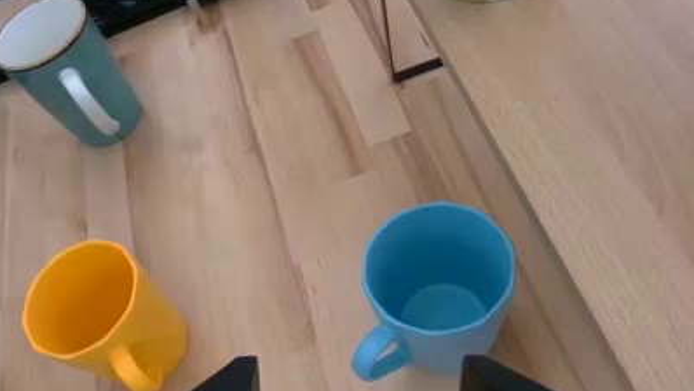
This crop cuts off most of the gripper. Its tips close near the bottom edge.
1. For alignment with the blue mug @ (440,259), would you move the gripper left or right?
right
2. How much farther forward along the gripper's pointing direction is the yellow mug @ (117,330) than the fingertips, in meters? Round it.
about 0.24 m
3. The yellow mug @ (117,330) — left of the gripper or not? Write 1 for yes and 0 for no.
1
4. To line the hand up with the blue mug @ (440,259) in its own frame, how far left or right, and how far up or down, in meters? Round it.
right: 0.08 m, down: 0.07 m
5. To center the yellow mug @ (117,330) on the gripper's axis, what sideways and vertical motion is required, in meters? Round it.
left: 0.14 m, down: 0.10 m
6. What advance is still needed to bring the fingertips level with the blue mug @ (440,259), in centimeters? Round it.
about 27 cm
